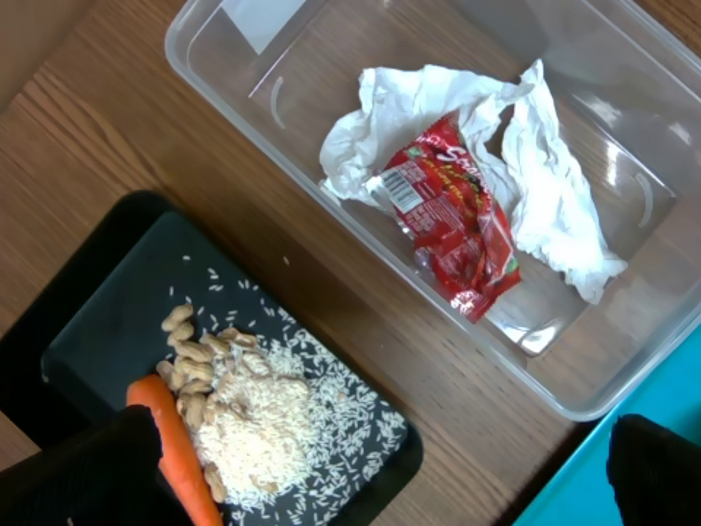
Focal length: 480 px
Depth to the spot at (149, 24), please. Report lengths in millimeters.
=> 371 mm
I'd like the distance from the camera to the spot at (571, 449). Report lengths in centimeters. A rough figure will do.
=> 33 cm
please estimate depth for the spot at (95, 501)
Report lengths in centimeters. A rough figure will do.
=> 8 cm
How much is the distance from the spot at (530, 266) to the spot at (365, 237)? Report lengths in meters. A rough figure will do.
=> 0.14 m
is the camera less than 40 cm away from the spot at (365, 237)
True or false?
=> True
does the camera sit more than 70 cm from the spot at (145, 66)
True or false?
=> False
